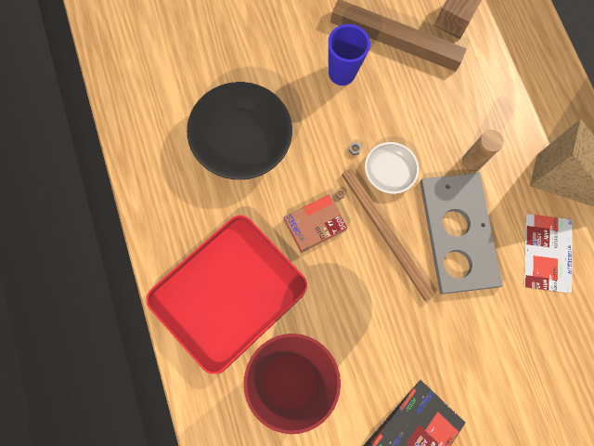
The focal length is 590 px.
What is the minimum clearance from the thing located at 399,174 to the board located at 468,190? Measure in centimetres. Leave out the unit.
0.5
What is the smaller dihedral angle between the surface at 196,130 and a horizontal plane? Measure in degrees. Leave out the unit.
56
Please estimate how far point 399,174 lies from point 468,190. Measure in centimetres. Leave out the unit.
8.0
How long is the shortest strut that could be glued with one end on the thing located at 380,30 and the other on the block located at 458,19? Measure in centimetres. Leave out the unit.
2.4
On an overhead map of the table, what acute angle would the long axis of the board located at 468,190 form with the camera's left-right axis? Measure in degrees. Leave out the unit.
83
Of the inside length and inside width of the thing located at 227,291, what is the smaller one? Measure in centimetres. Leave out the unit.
11.1
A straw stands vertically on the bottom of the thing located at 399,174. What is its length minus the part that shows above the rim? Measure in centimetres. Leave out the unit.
0.9
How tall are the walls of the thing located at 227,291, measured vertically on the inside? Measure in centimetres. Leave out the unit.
1.4
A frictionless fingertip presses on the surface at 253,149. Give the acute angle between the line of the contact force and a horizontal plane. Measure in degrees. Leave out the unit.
90
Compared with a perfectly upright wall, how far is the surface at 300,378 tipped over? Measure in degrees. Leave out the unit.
90
